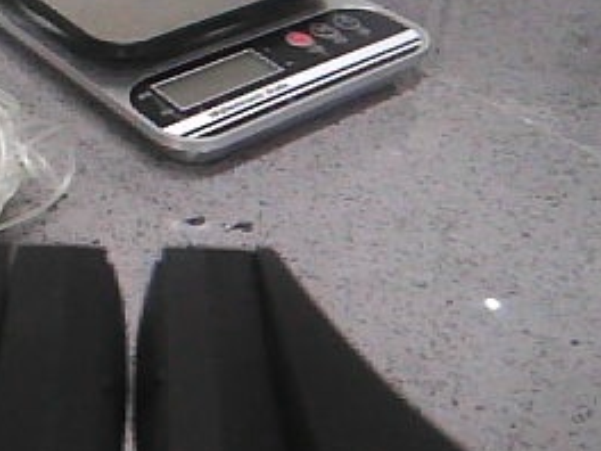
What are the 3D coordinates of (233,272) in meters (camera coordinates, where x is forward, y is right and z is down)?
(0.112, -0.007, 0.005)

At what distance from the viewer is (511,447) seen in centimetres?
34.3

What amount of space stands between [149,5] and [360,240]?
14.2 cm

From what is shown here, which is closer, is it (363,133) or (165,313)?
(165,313)

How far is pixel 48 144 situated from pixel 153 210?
6.0 cm

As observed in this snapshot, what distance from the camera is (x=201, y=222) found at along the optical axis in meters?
0.410

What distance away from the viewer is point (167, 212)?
1.351 feet

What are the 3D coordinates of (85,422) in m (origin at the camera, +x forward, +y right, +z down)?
(0.087, -0.017, 0.015)

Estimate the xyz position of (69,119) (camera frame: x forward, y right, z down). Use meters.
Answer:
(0.454, -0.095, -0.043)

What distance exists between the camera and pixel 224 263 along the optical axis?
11.4 centimetres

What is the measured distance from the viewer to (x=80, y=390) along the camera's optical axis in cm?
9.1

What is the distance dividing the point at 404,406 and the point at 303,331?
1.4 centimetres

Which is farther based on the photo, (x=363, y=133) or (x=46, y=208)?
(x=363, y=133)

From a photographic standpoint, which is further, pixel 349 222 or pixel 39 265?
pixel 349 222

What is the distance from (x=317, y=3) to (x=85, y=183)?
153 millimetres

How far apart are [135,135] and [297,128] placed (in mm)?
68

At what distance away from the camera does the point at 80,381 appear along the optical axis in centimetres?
9.2

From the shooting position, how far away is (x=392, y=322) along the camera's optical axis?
0.378 meters

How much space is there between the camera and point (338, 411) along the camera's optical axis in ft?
0.285

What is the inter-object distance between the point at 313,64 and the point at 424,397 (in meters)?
0.166

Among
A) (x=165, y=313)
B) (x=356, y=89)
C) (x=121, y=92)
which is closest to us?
(x=165, y=313)

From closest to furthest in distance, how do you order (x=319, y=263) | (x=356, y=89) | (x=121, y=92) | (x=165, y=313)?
(x=165, y=313)
(x=319, y=263)
(x=121, y=92)
(x=356, y=89)

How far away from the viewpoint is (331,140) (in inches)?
18.20
